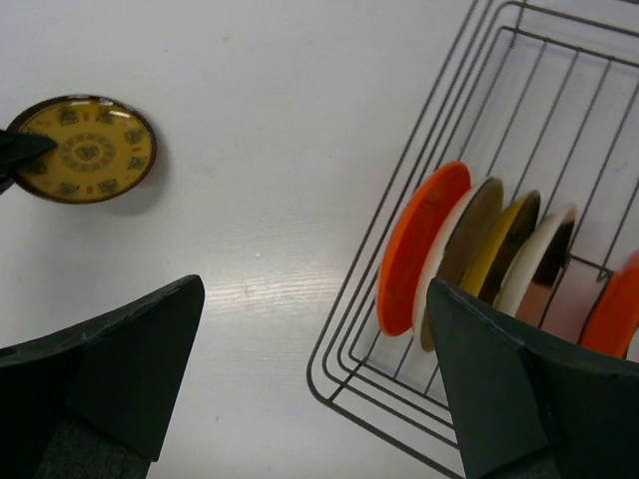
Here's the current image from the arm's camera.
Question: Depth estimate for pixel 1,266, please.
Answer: 19.4 inches

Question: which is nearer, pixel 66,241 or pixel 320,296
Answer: Pixel 320,296

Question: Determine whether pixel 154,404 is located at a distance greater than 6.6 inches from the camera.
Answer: No

